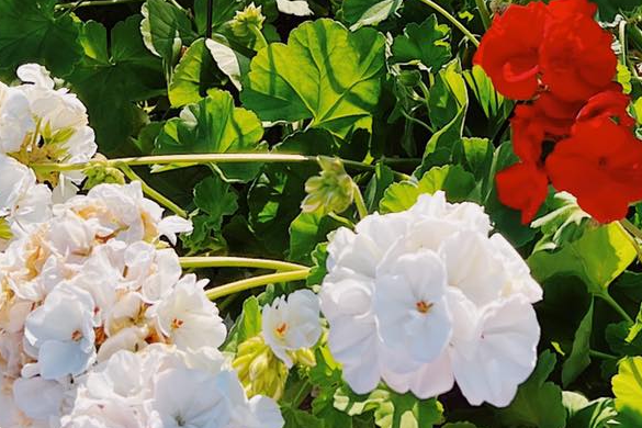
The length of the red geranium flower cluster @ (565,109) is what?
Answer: About 11 cm
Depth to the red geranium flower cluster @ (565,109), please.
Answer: About 93 cm
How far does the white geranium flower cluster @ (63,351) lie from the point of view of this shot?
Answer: About 93 cm
